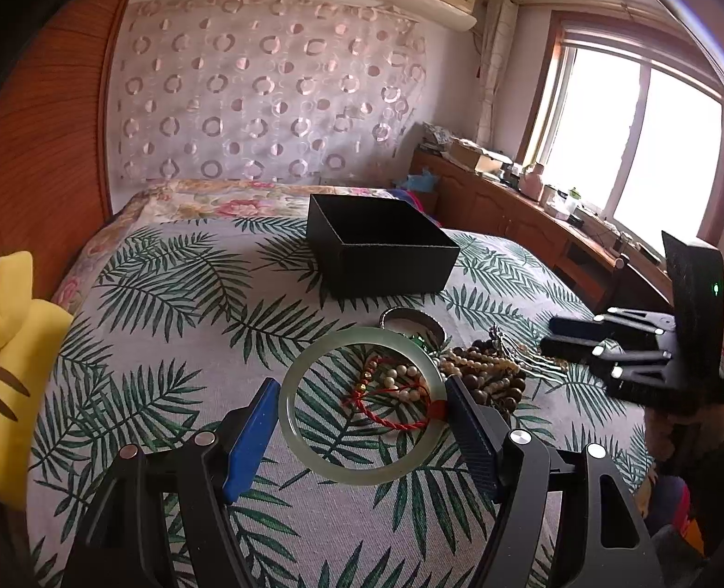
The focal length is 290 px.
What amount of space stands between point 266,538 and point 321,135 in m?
2.214

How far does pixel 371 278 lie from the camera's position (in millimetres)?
260

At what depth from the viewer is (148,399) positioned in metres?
0.139

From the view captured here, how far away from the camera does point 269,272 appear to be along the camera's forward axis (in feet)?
0.904

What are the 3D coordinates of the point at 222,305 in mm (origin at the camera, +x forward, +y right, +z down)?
(224, -120, 9)

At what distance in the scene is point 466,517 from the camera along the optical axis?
122 millimetres

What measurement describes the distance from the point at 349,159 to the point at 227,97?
105.7 centimetres

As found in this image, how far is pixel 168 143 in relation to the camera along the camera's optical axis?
144.1cm

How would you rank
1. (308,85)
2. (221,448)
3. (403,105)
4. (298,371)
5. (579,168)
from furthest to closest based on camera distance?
(403,105) → (308,85) → (579,168) → (298,371) → (221,448)

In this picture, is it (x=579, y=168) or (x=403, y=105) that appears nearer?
(x=579, y=168)

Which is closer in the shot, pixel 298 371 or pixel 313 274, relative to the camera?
pixel 298 371

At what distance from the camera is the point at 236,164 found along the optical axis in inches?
69.65

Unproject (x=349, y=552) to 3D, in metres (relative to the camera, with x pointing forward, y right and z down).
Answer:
(0.100, -0.006, 0.131)

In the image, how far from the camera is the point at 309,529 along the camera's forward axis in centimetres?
10.7

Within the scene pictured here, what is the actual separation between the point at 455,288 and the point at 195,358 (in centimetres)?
27.7

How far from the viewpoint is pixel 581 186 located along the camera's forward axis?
1.382m

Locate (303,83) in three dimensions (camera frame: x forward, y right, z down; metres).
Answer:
(1.560, -0.409, -1.481)

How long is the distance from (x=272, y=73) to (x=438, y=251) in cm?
200.4

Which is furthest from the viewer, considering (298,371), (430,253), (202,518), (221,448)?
(430,253)

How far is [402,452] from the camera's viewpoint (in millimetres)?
155

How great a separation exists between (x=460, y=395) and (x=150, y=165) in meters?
2.287

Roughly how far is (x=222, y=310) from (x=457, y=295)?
0.803 feet

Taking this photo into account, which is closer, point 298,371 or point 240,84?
point 298,371
